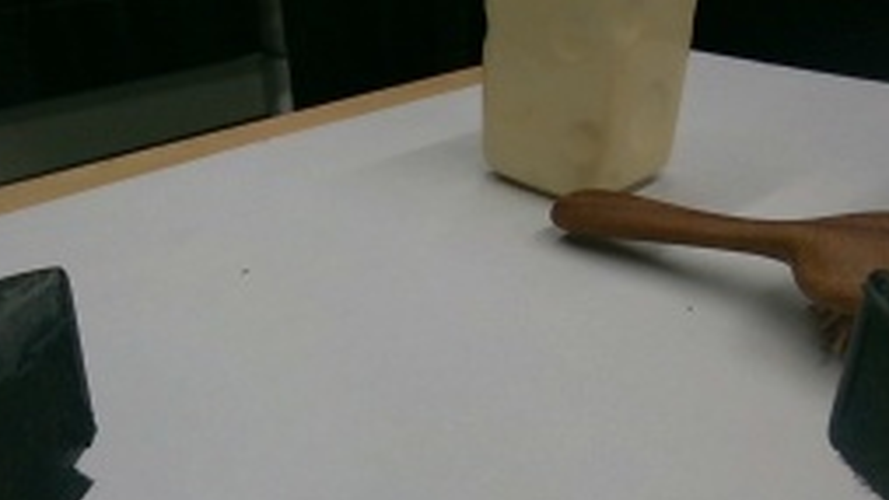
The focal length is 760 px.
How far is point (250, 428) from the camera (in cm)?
24.3
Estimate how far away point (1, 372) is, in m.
0.075
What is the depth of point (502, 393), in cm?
25.6
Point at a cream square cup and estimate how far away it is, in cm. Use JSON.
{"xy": [589, 5], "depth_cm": 33.1}
